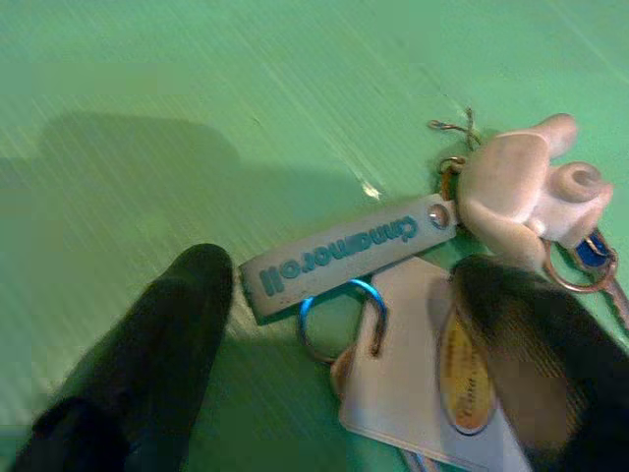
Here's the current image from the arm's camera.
How much is the width of the white figurine?
a: 2.2 cm
b: 5.0 cm
c: 3.3 cm
d: 1.5 cm
Answer: c
Can u tell how long the grey lettered strap is
a: 1.5 cm
b: 3.2 cm
c: 6.5 cm
Answer: c
What's the straight distance from the white tag over to the white figurine?
a: 3.6 cm
b: 6.3 cm
c: 1.2 cm
d: 2.0 cm
Answer: b
